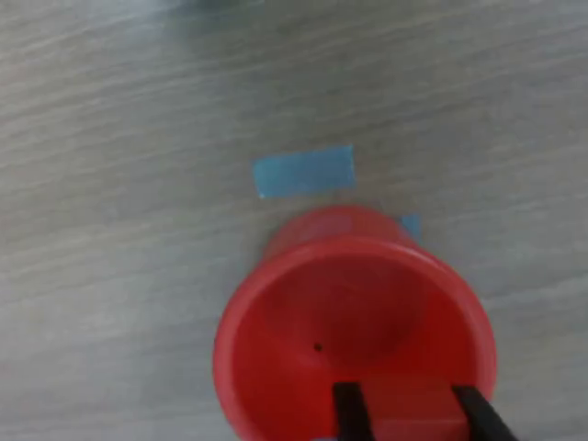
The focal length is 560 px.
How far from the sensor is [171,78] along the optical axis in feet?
0.777

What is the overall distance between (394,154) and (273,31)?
72 mm

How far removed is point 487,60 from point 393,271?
0.314 ft

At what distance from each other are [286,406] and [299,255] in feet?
0.253

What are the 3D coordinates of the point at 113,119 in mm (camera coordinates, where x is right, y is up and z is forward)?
(-77, 44, 243)

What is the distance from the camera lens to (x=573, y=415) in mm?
277

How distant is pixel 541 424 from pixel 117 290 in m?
0.216

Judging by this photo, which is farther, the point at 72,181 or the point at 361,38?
the point at 72,181

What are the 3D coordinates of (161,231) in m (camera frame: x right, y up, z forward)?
(-0.060, -0.004, 0.256)

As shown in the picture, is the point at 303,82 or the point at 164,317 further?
the point at 164,317

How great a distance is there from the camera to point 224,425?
285mm

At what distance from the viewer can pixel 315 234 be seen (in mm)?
190

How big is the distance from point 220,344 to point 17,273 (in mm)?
131

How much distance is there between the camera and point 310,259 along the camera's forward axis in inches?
7.09

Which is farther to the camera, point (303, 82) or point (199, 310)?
point (199, 310)

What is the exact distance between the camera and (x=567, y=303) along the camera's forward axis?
0.261 meters

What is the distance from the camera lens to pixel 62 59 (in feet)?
0.775

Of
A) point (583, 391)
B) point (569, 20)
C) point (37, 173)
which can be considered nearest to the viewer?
point (569, 20)

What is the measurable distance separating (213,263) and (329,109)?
0.287 ft

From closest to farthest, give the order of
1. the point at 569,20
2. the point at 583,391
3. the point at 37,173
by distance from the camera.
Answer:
1. the point at 569,20
2. the point at 37,173
3. the point at 583,391

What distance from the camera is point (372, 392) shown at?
15.0cm

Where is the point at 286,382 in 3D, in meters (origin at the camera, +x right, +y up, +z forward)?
(-0.003, -0.068, 0.237)

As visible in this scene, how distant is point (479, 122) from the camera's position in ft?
0.782
